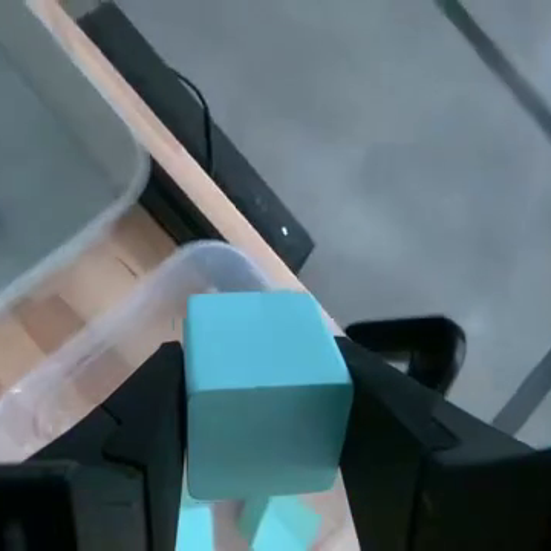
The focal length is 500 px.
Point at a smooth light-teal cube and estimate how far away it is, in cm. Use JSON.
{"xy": [264, 389], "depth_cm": 8.3}
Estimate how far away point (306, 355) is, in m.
0.089
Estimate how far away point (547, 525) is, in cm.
4.1
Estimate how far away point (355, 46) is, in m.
1.361
